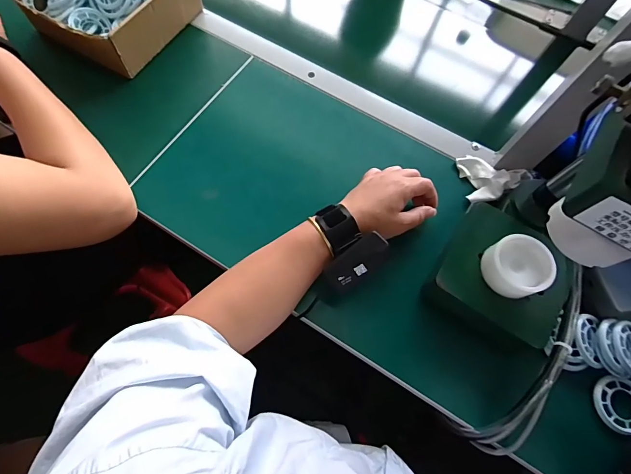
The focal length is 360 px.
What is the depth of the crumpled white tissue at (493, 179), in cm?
46.6
